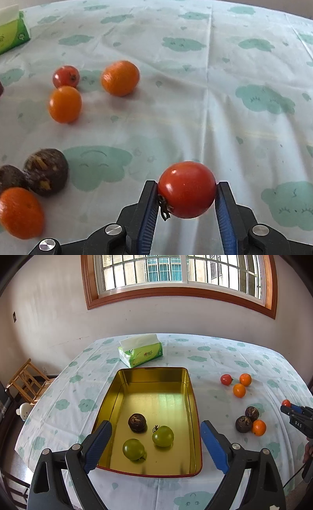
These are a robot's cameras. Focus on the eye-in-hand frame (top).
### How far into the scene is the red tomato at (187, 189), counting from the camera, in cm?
10.4 centimetres

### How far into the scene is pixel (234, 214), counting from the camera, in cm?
8.5 centimetres

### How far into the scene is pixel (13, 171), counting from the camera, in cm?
15.8 centimetres

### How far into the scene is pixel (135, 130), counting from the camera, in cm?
20.5 centimetres

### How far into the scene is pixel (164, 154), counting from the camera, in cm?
18.6 centimetres

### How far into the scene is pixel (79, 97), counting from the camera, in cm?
21.2 centimetres

